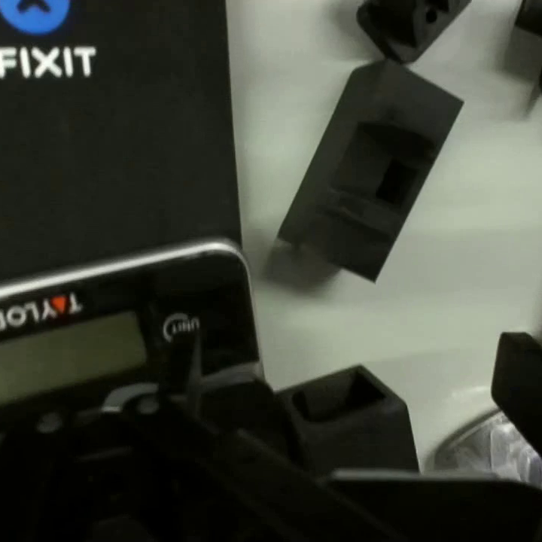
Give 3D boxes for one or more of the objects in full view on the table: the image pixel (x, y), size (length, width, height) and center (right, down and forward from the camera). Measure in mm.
- black hollow plastic block: [389, 126]; [74, 37, 33]; [35, -40, 219] mm

